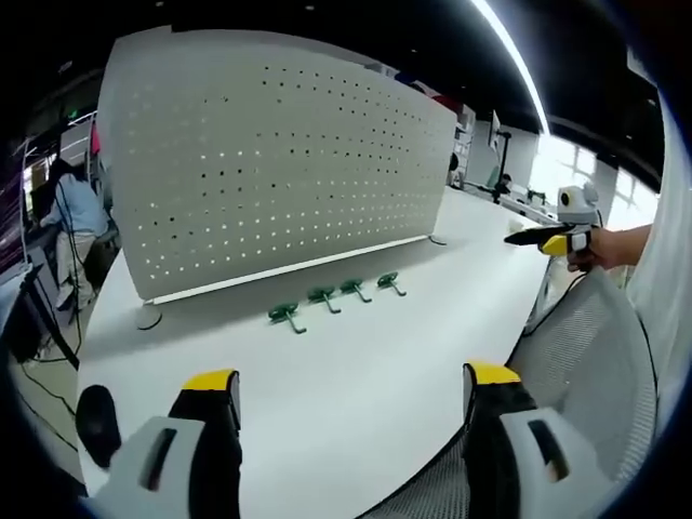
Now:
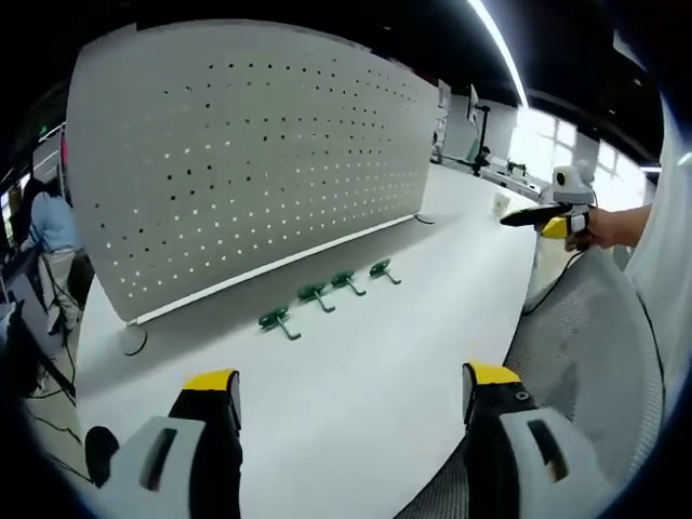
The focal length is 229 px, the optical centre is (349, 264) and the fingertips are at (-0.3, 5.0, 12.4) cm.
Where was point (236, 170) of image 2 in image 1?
[262, 176]
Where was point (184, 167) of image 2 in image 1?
[215, 168]
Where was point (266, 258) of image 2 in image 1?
[282, 261]
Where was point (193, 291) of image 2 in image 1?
[210, 281]
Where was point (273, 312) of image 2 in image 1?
[283, 307]
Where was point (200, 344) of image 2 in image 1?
[211, 328]
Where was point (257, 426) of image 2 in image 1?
[259, 417]
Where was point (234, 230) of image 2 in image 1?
[255, 231]
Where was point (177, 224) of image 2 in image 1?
[205, 218]
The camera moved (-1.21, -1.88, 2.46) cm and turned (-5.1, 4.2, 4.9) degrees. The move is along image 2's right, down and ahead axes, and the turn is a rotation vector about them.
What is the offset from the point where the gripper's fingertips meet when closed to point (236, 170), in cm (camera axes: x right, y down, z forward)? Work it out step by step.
Match in image 1: (262, 176)
Lens distortion: too large to triangulate
Depth by eye ≈ 24.5 cm
Right of the camera ≈ -14.3 cm
Down from the camera ≈ -11.9 cm
Offset = (right, down, depth) - fingertips = (-14.3, -11.9, 24.5) - (-0.3, 5.0, 12.4) = (-14.0, -16.9, 12.1) cm
Is that point where the fingertips would close? no
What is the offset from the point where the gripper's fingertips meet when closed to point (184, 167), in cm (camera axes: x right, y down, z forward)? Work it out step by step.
Match in image 1: (215, 168)
Lens distortion: too large to triangulate
Depth by eye ≈ 19.5 cm
Right of the camera ≈ -19.1 cm
Down from the camera ≈ -11.3 cm
Offset = (right, down, depth) - fingertips = (-19.1, -11.3, 19.5) - (-0.3, 5.0, 12.4) = (-18.8, -16.3, 7.1) cm
Is that point where the fingertips would close? no
